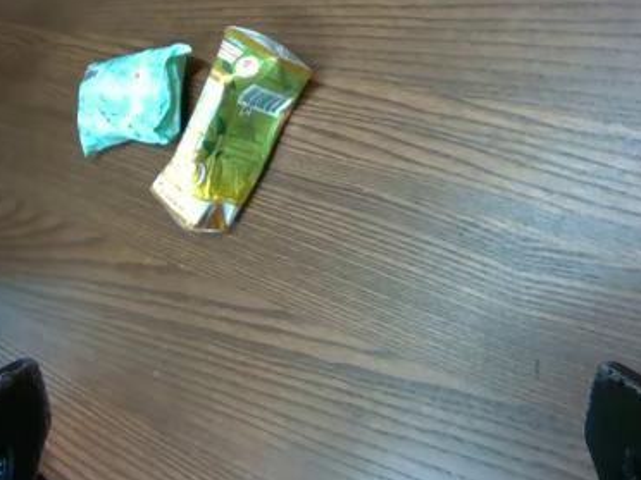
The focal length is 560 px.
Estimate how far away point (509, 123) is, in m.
0.333
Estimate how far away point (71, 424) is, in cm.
45.4
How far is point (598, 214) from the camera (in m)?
0.306
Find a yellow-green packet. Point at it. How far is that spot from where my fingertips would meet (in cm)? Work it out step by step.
Where the fingertips would meet: at (312, 391), depth ≈ 9.5 cm
Yellow-green packet: at (205, 181), depth ≈ 36.4 cm
Ahead = object depth − fingertip depth = 36.4 − 9.5 = 26.9 cm
Right of the fingertips ≈ -7.0 cm
Down from the fingertips ≈ -3.8 cm
Straight-line distance = √(ahead² + right² + down²) = √(26.9² + (-7.0)² + (-3.8)²) = 28.1 cm
